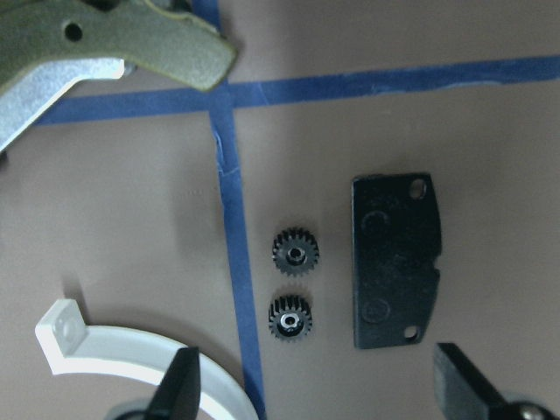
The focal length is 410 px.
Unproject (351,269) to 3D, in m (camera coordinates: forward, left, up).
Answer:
(0.201, -0.034, -0.028)

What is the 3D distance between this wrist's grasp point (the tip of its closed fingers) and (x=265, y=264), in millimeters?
54

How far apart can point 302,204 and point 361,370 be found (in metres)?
0.103

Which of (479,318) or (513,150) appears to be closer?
(513,150)

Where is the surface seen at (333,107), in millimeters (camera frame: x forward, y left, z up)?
(174, -22, 45)

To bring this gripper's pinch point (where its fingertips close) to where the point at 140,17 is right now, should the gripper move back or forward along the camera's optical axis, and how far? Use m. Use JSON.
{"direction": "back", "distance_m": 0.022}

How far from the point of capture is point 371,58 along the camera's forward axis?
0.168 metres

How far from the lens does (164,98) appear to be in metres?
0.170

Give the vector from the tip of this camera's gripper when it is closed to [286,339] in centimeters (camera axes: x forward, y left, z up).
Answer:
(4.7, 1.0, -0.8)

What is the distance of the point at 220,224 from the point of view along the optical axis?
191 mm

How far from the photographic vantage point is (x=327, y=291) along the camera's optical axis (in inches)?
8.08

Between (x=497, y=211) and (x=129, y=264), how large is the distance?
7.03 inches

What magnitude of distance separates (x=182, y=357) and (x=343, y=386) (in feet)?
0.401

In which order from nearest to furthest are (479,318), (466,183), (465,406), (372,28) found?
1. (465,406)
2. (372,28)
3. (466,183)
4. (479,318)

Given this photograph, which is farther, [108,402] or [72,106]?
[108,402]

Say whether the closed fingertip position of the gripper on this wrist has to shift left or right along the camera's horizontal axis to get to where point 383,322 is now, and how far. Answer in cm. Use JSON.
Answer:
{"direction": "right", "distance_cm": 3.8}

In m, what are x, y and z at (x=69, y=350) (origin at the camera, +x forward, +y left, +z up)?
(0.187, 0.098, -0.064)

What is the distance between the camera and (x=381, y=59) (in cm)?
16.8

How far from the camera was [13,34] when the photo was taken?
14.3 centimetres

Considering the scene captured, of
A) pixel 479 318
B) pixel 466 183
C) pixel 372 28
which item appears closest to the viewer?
pixel 372 28

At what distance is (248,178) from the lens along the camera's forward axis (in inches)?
7.22

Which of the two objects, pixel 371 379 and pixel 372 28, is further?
pixel 371 379

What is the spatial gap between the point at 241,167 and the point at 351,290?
84mm

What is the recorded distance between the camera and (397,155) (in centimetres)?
18.2

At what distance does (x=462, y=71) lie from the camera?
0.561 feet

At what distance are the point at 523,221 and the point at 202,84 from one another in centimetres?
16.2

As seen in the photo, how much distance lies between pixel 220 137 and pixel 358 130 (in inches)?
2.38
